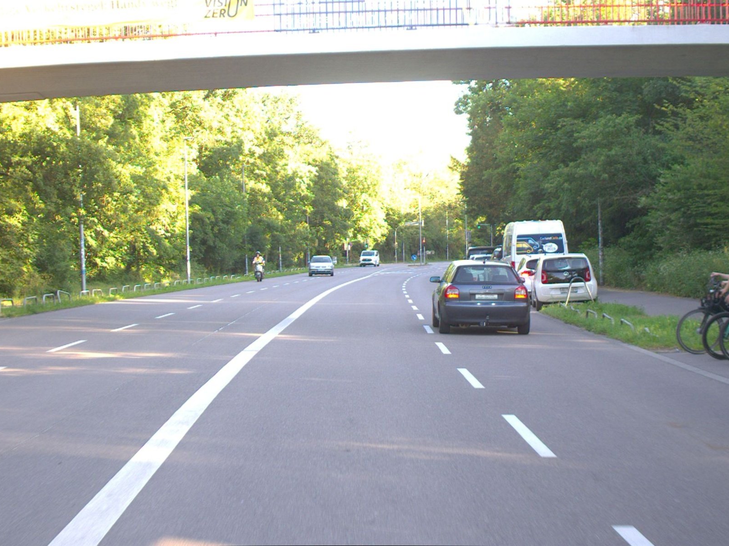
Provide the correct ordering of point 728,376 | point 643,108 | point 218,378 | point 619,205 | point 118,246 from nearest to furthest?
point 218,378
point 728,376
point 643,108
point 619,205
point 118,246

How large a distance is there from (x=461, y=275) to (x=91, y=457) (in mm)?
17060

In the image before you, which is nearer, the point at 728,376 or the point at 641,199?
the point at 728,376

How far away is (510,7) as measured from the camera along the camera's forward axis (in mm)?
31807

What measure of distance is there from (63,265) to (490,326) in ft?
114

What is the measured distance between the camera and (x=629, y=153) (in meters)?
50.4

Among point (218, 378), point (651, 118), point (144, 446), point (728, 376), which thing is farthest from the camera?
point (651, 118)

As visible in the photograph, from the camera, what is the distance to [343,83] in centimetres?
3393

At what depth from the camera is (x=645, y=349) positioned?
81.8ft

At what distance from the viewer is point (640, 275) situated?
2262 inches

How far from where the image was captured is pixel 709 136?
44032mm

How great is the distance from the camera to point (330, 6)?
3164 centimetres

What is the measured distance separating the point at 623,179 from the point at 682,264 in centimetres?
621

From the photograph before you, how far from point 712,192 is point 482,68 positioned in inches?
498

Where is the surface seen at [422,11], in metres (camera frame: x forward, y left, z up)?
(31.76, -1.17, 5.29)

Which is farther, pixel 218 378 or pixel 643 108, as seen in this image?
pixel 643 108

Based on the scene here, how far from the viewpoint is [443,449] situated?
1217 cm

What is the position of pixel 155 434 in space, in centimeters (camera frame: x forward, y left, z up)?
(1291, 173, -133)

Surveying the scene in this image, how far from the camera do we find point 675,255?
1961 inches

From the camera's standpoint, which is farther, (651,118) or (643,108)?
(643,108)

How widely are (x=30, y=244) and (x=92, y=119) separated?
4995 mm

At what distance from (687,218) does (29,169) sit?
2108 centimetres

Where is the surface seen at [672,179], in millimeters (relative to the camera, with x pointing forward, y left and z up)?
(51822, -10188, 3097)
